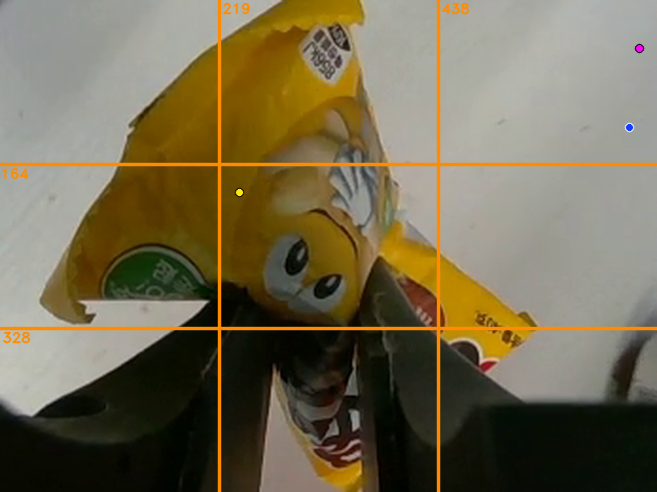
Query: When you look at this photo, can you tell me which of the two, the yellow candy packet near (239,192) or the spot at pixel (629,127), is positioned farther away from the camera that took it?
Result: the spot at pixel (629,127)
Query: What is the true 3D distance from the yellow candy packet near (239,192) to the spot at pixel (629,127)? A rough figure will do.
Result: approx. 39 cm
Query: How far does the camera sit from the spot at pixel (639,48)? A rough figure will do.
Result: approx. 44 cm
